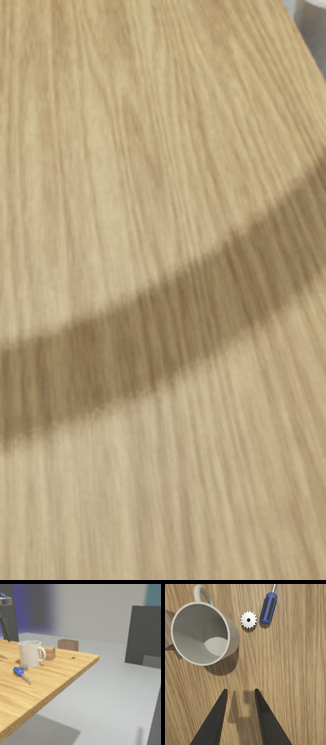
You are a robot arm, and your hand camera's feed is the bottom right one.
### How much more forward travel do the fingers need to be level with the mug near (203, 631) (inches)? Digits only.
4.5

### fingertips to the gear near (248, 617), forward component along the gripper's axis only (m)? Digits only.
0.093

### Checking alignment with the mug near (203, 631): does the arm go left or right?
left

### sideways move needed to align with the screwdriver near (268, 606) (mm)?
right 54

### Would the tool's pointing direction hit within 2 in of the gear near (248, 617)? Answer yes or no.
no

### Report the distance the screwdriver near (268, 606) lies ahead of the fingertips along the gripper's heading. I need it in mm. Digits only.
86

